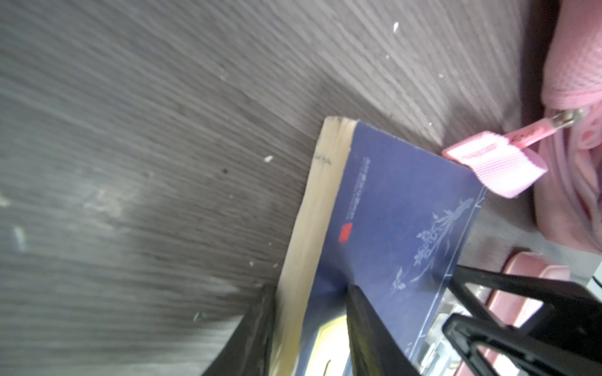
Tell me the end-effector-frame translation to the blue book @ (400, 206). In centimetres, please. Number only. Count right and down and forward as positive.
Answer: [4, -4, 2]
